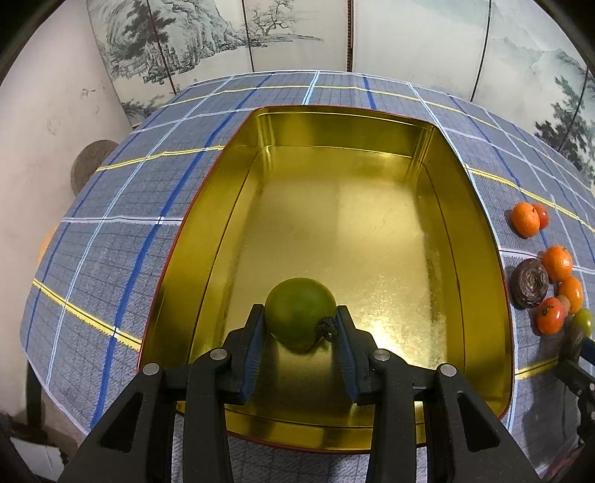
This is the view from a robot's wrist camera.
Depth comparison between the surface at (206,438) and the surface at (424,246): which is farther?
The surface at (424,246)
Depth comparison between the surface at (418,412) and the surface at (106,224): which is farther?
The surface at (106,224)
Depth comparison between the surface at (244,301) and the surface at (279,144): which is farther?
The surface at (279,144)
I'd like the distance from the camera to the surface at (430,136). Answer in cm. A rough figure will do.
About 16 cm
